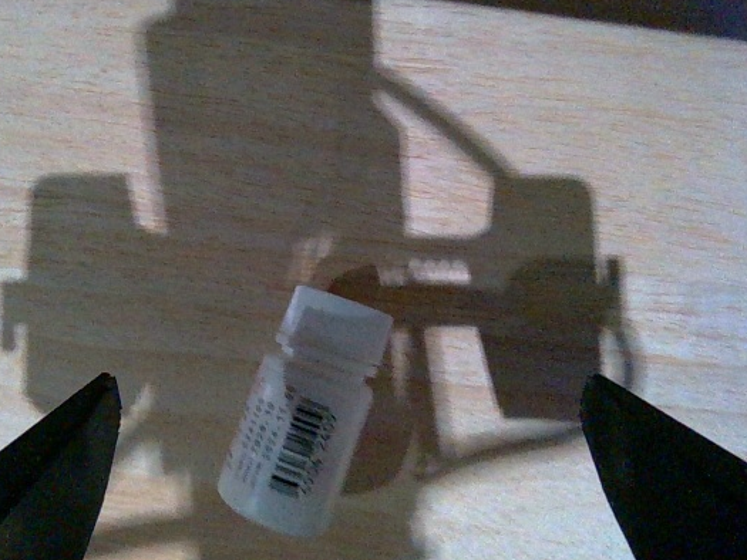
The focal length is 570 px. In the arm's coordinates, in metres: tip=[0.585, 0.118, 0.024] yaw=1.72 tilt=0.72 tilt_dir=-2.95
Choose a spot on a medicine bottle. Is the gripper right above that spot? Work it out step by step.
Medicine bottle: at (305, 420)
Where the gripper would land: (339, 394)
Gap right in the picture ≈ -0.008 m
Gap up in the picture ≈ -0.006 m
Picture right, in the arm's axes = (cos(yaw), sin(yaw)) = (cos(1.72), sin(1.72)) = (-0.149, 0.989)
Picture up, in the arm's axes = (-sin(yaw), cos(yaw)) = (-0.989, -0.149)
Move = gap right × picture right + gap up × picture up = -0.008 × (-0.149, 0.989) + (-0.006) × (-0.989, -0.149) = (0.007, -0.007) m
New position = tip + move = (0.585, 0.118) + (0.007, -0.007) = (0.592, 0.111) m
Length of the move = √(0.007² + (-0.007)²) = 0.010 m
Lined up (within 0.02 m)? 0.010 < 0.02, so yes
